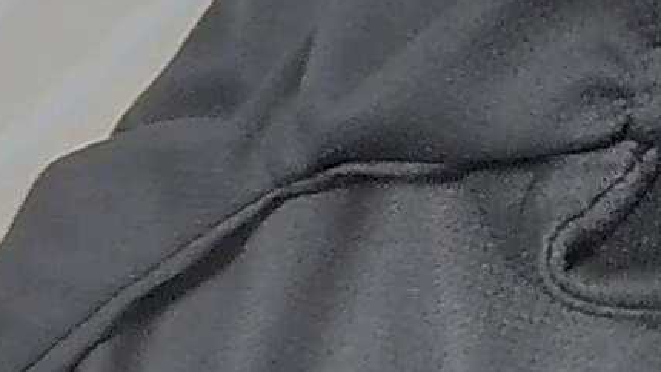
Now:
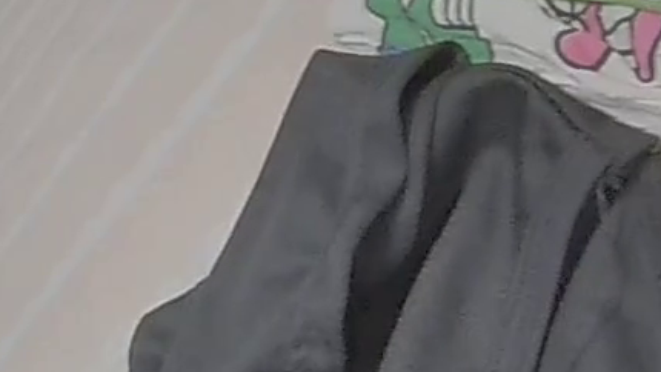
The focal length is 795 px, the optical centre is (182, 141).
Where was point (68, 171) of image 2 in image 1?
out of view
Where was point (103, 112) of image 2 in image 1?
out of view
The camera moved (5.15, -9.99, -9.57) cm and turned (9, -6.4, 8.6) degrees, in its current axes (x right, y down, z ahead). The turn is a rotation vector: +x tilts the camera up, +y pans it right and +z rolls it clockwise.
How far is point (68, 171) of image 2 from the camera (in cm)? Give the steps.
In image 1: out of view, so can't triangulate
Depth: about 44.3 cm
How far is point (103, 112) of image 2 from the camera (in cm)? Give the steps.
In image 1: out of view, so can't triangulate
Depth: about 44.1 cm
